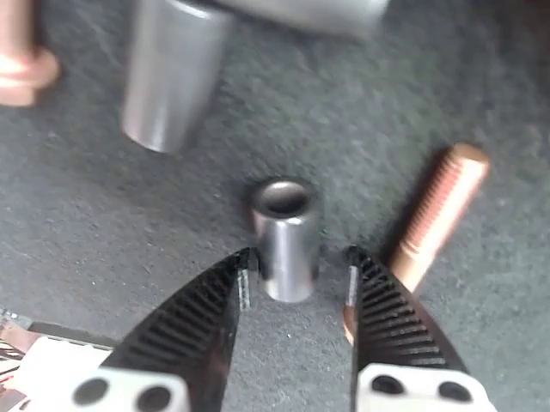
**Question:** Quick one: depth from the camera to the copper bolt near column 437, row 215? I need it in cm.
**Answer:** 10.8cm.

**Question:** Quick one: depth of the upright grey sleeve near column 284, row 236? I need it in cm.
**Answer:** 11.4cm.

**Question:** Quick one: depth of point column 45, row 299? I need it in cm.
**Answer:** 18.9cm.

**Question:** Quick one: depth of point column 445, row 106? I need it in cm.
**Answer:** 9.4cm.

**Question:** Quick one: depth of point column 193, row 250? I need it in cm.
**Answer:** 14.5cm.

